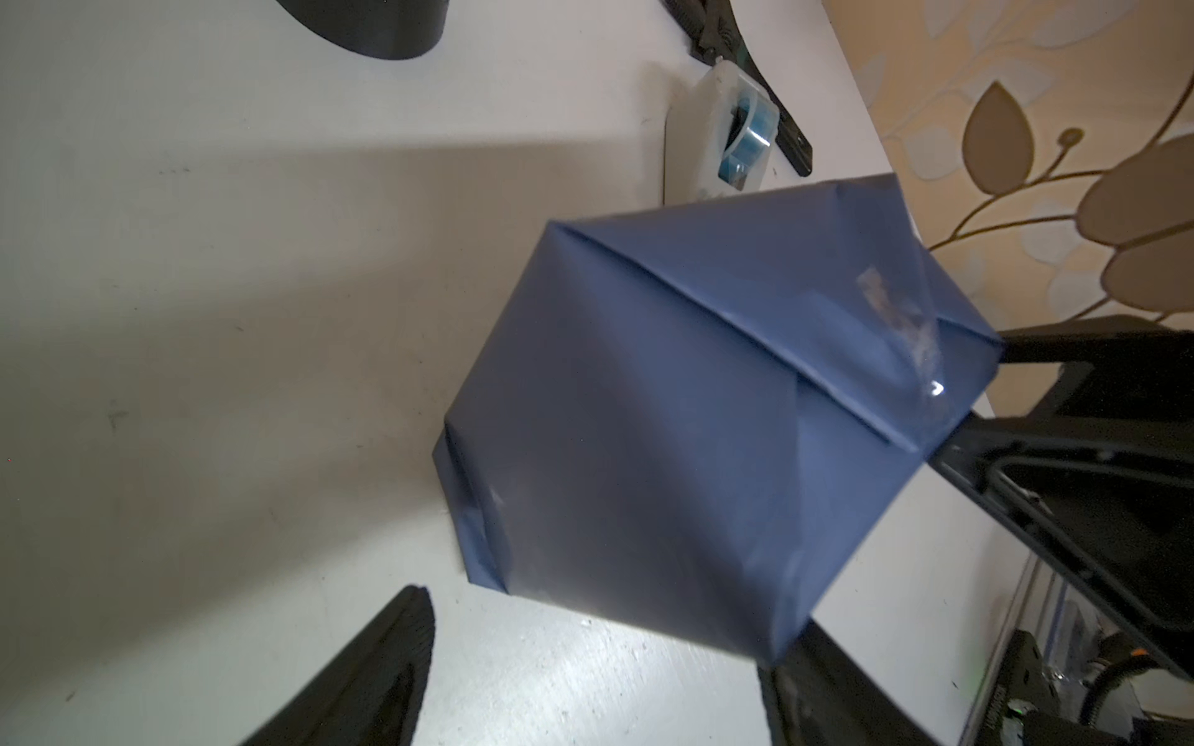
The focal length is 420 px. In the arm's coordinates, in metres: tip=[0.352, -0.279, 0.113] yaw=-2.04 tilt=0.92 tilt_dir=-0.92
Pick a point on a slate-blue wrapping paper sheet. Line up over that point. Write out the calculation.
Slate-blue wrapping paper sheet: at (735, 359)
Going straight down, the gripper lands at: (481, 576)
Error right in the picture ≈ 0.009 m
Error up in the picture ≈ 0.046 m
Picture right, in the arm's axes = (cos(yaw), sin(yaw)) = (cos(-2.04), sin(-2.04)) = (-0.452, -0.892)
Picture up, in the arm's axes = (-sin(yaw), cos(yaw)) = (0.892, -0.452)
Move = error right · picture right + error up · picture up = 0.009 · (-0.452, -0.892) + 0.046 · (0.892, -0.452) = (0.037, -0.029) m
Target = tip + move = (0.352, -0.279) + (0.037, -0.029) = (0.389, -0.308) m
Length of the move = √(0.037² + (-0.029)²) = 0.047 m
Lined up before the move (within 0.02 m)? 0.047 ≥ 0.02, so no
